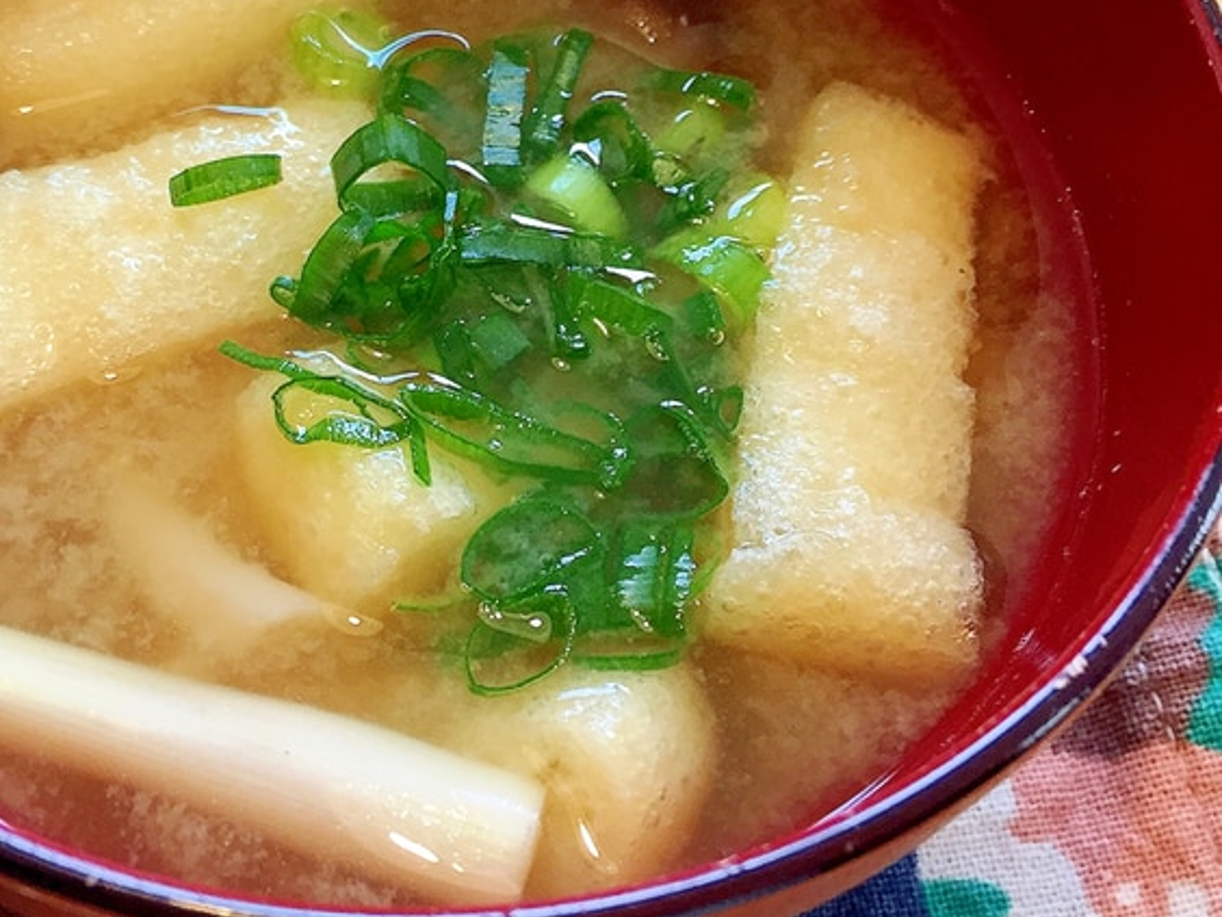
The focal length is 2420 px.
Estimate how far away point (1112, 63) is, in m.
0.18
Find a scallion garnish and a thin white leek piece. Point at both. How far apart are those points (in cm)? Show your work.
Scallion garnish: at (544, 324), depth ≈ 17.5 cm
Thin white leek piece: at (258, 766), depth ≈ 15.5 cm
Difference in the image plane ≈ 3.4 cm
Depth difference = 17.5 − 15.5 = 2.0 cm
Distance = √(difference in the image plane² + depth difference²) = √(3.4² + 2.0²) = 3.9 cm
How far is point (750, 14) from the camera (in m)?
0.20
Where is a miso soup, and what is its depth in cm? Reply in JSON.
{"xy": [369, 543], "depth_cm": 16.2}
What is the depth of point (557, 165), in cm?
18.3
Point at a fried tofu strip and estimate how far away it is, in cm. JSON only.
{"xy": [20, 285], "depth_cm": 17.1}
